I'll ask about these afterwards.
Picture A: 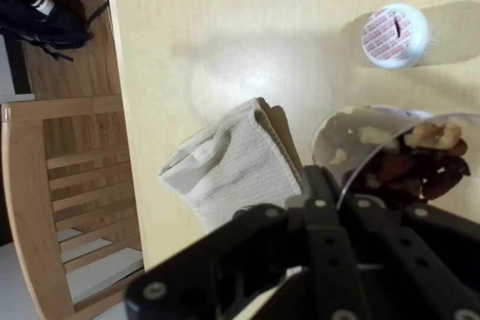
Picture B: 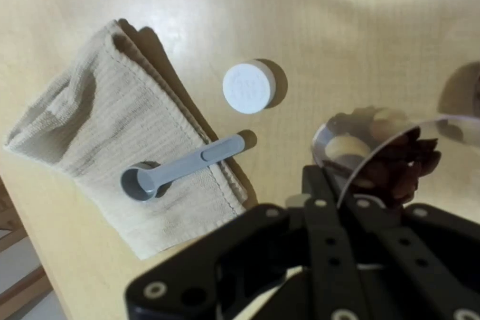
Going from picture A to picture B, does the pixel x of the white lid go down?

yes

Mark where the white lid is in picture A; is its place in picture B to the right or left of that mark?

left

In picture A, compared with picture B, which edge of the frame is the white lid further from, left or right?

left

